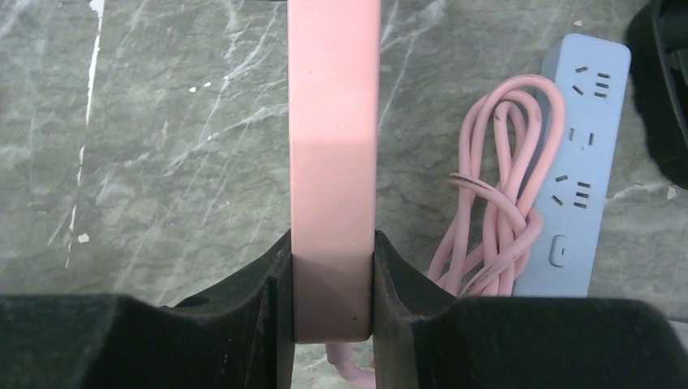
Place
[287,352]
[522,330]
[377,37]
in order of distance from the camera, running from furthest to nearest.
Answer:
[287,352] → [377,37] → [522,330]

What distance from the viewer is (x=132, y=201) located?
0.763 ft

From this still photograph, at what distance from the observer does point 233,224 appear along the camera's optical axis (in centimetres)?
23.3

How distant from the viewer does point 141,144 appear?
23.5 cm

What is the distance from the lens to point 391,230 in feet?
0.768

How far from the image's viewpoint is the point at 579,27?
247 mm

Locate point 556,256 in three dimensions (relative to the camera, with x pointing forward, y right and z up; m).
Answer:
(0.206, 0.121, -0.038)

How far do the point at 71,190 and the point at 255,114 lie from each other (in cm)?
13.2

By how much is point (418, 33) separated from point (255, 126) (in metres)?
0.130

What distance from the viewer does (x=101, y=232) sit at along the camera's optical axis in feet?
0.756

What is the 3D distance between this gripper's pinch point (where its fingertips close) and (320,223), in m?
0.042

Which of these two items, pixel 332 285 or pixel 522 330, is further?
pixel 332 285

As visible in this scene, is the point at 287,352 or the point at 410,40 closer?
the point at 287,352

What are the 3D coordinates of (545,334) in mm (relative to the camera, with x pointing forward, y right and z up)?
(31, 17, -13)

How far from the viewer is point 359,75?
0.321 feet

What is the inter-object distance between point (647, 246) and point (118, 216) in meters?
0.356

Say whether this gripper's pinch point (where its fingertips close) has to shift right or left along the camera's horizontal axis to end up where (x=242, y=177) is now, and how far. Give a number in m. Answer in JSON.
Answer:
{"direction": "left", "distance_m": 0.066}

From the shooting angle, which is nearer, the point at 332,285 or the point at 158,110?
the point at 332,285

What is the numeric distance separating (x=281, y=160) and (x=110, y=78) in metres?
0.131

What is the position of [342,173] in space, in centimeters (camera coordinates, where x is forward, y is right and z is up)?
(10.5, -0.2, 0.6)

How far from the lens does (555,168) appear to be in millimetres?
211

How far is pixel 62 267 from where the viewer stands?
228 millimetres

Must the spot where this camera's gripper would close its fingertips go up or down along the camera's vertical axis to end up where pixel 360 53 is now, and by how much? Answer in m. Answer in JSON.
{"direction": "up", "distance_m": 0.057}

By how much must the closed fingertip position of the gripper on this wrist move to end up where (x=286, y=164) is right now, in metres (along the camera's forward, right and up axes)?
(0.087, -0.037, 0.038)

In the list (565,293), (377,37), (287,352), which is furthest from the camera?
(565,293)

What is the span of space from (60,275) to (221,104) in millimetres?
154

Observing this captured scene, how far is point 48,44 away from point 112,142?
0.270 ft
